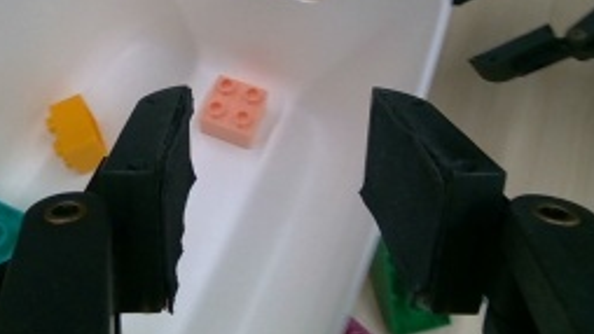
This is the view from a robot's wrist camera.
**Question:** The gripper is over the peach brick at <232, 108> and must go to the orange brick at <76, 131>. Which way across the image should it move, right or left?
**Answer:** left

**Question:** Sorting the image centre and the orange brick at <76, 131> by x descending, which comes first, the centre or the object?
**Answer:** the centre

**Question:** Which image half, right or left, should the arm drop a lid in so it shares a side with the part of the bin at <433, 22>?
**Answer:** right

